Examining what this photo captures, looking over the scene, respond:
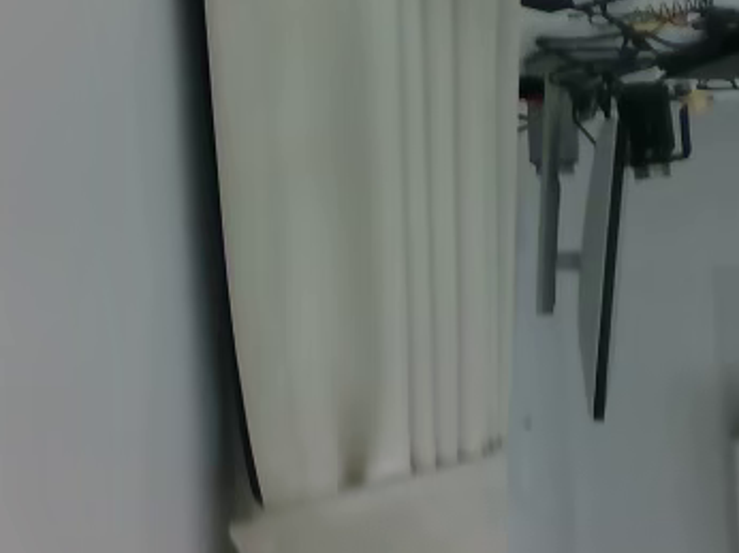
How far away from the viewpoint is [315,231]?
730 millimetres

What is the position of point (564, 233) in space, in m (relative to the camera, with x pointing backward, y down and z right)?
(-1.933, -0.064, 0.293)

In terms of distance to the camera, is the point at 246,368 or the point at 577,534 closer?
the point at 246,368

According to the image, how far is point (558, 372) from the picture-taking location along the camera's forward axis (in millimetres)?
2702

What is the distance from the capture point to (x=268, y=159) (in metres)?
0.73

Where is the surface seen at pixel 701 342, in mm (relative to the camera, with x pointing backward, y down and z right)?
(-2703, 140, 697)

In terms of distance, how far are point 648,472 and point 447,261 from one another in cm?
206.9

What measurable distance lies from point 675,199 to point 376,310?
2092 mm

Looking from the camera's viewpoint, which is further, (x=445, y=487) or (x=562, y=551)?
(x=562, y=551)

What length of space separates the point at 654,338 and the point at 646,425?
18.3 cm

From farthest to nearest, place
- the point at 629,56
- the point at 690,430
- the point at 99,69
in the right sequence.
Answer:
the point at 690,430
the point at 629,56
the point at 99,69

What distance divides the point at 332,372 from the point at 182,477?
0.324 feet

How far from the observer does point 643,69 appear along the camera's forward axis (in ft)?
5.90

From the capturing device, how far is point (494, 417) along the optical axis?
0.78 meters

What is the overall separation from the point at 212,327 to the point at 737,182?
212.5 centimetres

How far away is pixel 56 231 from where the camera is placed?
1.957ft

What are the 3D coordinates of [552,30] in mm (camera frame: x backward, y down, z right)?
(-1493, -287, 212)

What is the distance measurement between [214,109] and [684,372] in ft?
6.96

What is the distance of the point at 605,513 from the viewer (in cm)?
270.2

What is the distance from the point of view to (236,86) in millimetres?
732

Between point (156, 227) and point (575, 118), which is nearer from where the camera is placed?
point (156, 227)

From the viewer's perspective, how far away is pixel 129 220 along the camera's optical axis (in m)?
0.67

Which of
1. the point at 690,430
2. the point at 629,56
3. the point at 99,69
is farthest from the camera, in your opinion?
the point at 690,430
